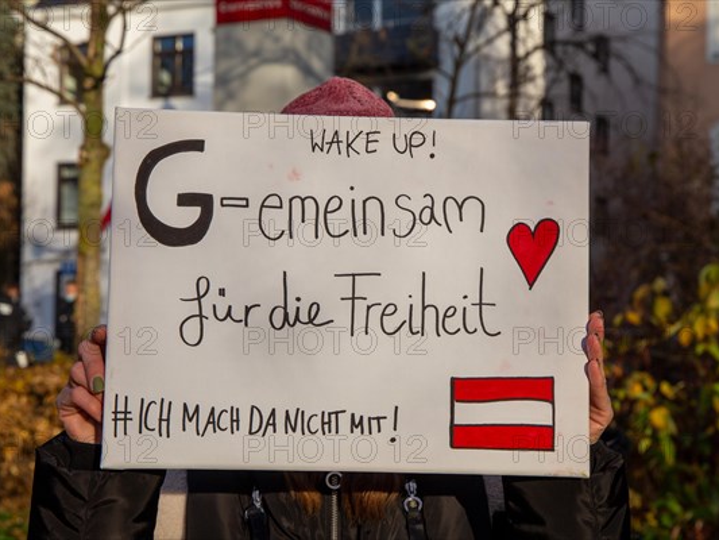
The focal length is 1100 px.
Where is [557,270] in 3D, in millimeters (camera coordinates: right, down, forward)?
(365, 1, 2024)

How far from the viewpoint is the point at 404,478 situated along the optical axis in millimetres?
2130

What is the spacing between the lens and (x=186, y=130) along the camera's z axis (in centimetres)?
203

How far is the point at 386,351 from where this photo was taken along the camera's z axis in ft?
6.63

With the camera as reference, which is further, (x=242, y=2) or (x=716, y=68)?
(x=716, y=68)

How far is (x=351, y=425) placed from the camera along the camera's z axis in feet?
6.55

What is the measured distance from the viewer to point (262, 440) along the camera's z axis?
6.53 ft

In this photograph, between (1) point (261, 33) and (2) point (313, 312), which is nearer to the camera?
(2) point (313, 312)

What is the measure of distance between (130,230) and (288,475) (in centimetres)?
55

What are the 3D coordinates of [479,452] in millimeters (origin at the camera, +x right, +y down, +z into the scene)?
(218, 331, 1996)

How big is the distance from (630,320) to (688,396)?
382 millimetres

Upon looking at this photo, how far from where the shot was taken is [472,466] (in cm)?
199

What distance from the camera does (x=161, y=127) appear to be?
2.02m

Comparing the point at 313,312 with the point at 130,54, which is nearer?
the point at 313,312

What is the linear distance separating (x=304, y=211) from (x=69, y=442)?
61 centimetres

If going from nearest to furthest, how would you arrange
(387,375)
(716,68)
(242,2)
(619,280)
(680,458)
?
(387,375), (680,458), (242,2), (619,280), (716,68)

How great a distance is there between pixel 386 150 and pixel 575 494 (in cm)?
72

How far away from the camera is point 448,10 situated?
69.9 feet

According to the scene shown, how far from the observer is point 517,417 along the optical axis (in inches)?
78.9

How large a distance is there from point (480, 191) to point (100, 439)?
841mm

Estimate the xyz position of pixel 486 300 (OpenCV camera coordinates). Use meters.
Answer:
(0.23, 0.06, 2.03)

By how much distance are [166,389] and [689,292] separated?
17.2 ft

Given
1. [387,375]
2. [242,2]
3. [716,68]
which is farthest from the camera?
[716,68]
